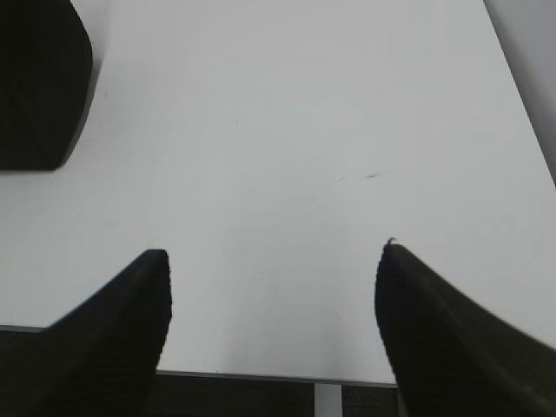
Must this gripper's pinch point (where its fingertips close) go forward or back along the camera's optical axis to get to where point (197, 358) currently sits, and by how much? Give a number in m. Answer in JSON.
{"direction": "forward", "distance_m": 0.185}

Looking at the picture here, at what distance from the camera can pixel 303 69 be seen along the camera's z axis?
1.539 feet

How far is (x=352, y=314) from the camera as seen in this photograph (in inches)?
12.89

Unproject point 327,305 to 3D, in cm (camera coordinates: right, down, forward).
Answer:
(3.7, 8.7, 33.0)

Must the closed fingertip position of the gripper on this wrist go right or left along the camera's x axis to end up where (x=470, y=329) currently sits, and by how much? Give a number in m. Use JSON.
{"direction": "right", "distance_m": 0.036}

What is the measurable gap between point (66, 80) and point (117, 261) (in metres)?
0.168

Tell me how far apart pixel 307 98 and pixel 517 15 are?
0.967 ft

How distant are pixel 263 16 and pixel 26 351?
0.504 meters

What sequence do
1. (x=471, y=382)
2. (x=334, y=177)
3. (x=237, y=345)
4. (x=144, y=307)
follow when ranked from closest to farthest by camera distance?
1. (x=471, y=382)
2. (x=144, y=307)
3. (x=237, y=345)
4. (x=334, y=177)

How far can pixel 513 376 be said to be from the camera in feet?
0.207

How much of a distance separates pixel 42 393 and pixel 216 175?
0.334 m

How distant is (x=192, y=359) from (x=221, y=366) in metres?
0.022

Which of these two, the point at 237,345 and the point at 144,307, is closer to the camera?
the point at 144,307

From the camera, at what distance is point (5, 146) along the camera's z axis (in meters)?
0.349

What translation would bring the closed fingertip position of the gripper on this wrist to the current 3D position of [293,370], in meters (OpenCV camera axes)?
(0.011, 0.101, 0.184)

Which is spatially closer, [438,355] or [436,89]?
[438,355]

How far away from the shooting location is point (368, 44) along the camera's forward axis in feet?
1.630

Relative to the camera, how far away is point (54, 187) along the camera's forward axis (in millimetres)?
375

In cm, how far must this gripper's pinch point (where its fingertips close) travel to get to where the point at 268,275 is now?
22.3

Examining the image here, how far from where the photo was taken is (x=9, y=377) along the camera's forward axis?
64 mm

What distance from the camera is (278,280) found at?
339 millimetres

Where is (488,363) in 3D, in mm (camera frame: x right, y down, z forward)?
(33, 27, 67)

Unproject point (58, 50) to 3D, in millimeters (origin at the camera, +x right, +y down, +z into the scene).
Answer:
(-187, -120, 364)

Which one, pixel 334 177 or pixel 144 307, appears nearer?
pixel 144 307

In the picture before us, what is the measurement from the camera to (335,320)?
325mm

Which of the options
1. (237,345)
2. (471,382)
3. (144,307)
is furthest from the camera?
(237,345)

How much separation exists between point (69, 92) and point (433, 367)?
1.274ft
